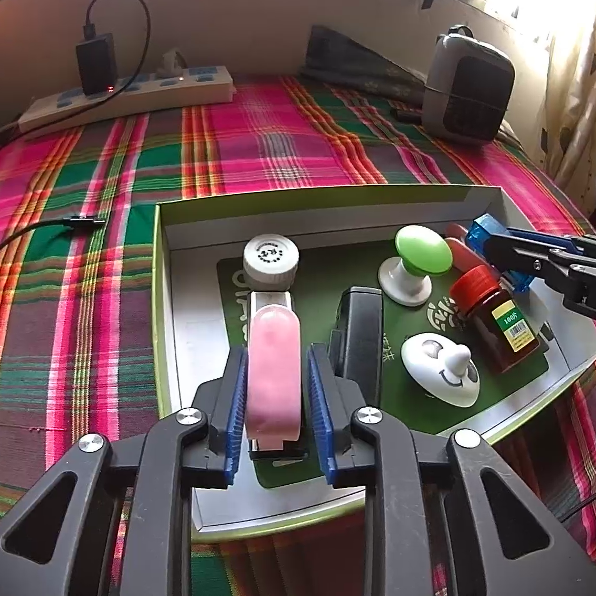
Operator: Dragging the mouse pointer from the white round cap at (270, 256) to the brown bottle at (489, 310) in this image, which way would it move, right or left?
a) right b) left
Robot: a)
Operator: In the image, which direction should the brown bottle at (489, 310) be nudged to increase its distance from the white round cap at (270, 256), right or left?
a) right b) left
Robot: a)
